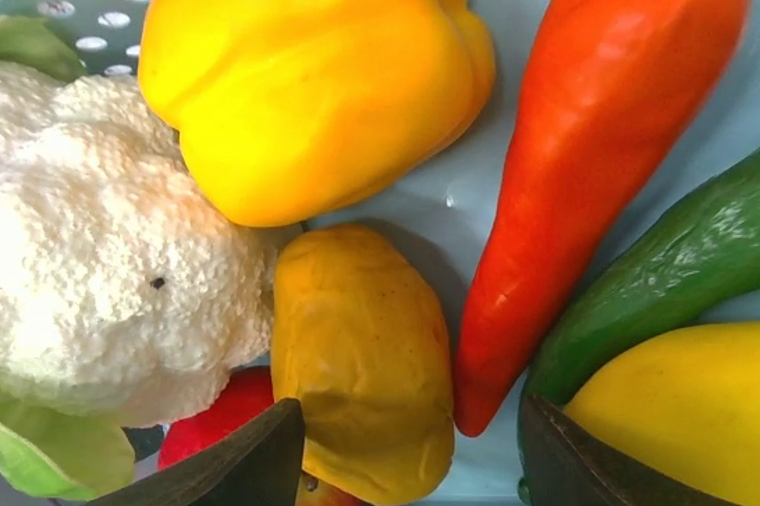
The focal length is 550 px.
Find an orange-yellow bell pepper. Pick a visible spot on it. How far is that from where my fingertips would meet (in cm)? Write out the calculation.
Where the fingertips would meet: pixel (411, 407), depth: about 14.9 cm
Orange-yellow bell pepper: pixel (305, 103), depth: about 12.0 cm
Ahead = object depth - fingertip depth = 12.0 - 14.9 = -2.9 cm
Right of the fingertips: about -2.2 cm
Down from the fingertips: about -7.1 cm
Straight-line distance = sqrt(ahead^2 + right^2 + down^2) = sqrt((-2.9)^2 + (-2.2)^2 + (-7.1)^2) = 8.0 cm
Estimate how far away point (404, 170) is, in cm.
13.9
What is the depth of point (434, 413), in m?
0.16
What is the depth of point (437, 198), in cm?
18.0
